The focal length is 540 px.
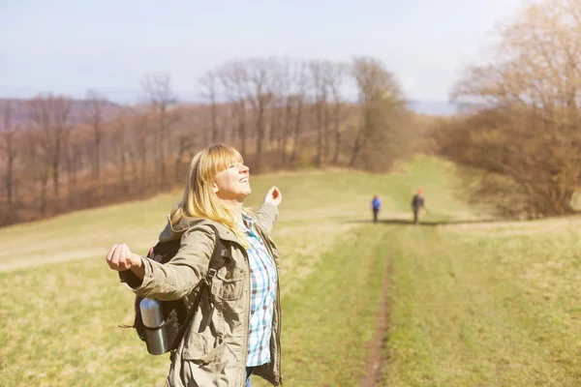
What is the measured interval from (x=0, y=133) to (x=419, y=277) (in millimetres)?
65146

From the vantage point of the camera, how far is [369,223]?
3083 cm

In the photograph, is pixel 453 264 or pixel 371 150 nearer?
pixel 453 264

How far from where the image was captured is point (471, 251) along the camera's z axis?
17234mm

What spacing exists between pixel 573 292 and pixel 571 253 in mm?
3544

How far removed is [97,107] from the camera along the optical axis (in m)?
74.8

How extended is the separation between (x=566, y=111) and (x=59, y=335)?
86.1 ft

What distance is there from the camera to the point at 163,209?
55375mm

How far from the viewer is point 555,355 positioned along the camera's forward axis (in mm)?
7656

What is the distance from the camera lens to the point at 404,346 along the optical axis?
8484 mm

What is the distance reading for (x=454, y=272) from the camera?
1421cm

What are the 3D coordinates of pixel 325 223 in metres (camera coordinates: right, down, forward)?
(1.99, 1.72, 30.52)

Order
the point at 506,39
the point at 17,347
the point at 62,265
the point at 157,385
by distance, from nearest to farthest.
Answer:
1. the point at 157,385
2. the point at 17,347
3. the point at 62,265
4. the point at 506,39

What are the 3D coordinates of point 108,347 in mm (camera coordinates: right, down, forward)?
(-2928, 2490, 8750)

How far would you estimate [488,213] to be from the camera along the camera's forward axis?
33.9 meters

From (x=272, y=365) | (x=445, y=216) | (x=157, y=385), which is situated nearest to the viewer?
(x=272, y=365)

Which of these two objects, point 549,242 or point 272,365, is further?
point 549,242

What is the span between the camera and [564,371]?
7.05 metres

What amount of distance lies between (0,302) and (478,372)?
384 inches

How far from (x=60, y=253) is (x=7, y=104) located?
52383mm

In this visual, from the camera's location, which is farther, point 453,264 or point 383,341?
point 453,264

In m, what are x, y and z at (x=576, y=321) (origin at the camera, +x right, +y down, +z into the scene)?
(4.73, 2.12, 8.96)

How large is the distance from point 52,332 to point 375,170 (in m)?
68.8
